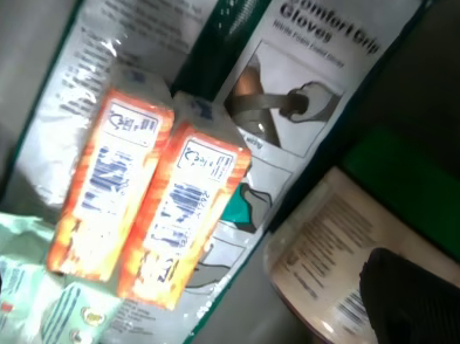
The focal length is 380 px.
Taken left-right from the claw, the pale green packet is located 58 mm left.
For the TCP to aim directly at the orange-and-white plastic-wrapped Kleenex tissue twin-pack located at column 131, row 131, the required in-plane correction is 14 mm left and 19 mm up.
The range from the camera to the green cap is 145 mm.
